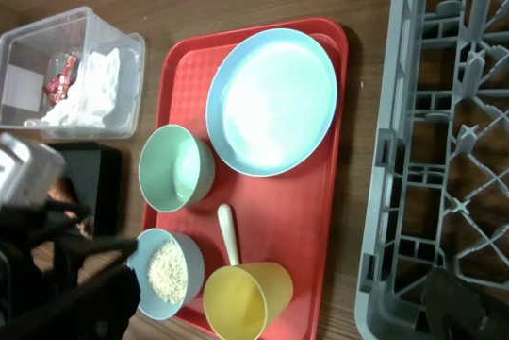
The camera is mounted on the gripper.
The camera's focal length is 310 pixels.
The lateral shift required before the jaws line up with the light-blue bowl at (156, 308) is 6.8 in to the left.
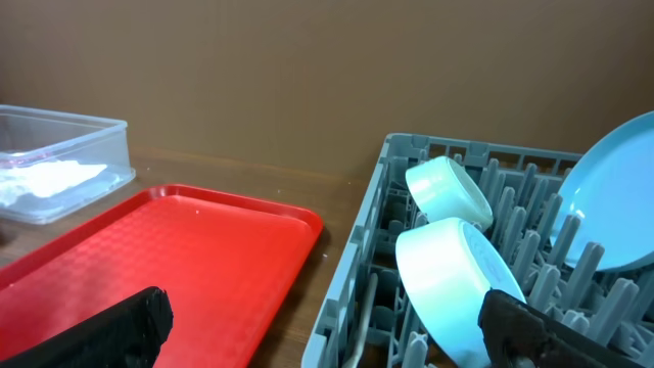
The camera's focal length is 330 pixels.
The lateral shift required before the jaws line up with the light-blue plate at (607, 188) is 13.2 in to the right.
